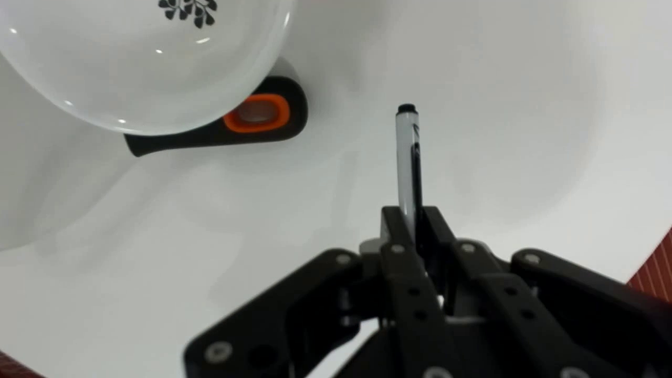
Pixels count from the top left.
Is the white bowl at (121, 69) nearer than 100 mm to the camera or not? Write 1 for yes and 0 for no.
0
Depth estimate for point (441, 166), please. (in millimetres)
244 mm
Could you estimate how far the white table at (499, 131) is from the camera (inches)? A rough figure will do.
9 in
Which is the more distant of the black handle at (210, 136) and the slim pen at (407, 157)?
the black handle
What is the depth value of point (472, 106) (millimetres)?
230 mm
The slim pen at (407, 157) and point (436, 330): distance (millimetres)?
93 mm
